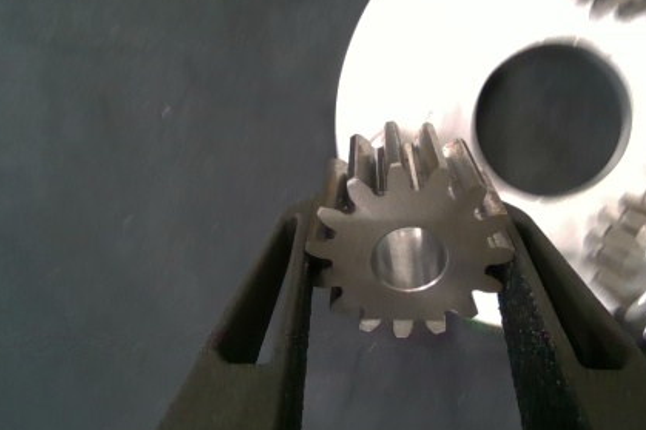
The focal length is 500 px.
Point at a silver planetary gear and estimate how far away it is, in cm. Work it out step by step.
Pixel: (418, 179)
Endpoints: (320, 284), (486, 180)
Apparent span = sqrt((486 - 320)^2 + (284 - 180)^2) = 196 px
True span: about 3.9 cm
Depth = focal length * true span / apparent span = 500 * 3.9 / 196 = 9.9 cm
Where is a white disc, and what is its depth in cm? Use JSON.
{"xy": [463, 8], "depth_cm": 15.3}
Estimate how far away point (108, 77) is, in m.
0.165
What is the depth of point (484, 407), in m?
0.192
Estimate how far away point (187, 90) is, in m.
0.165
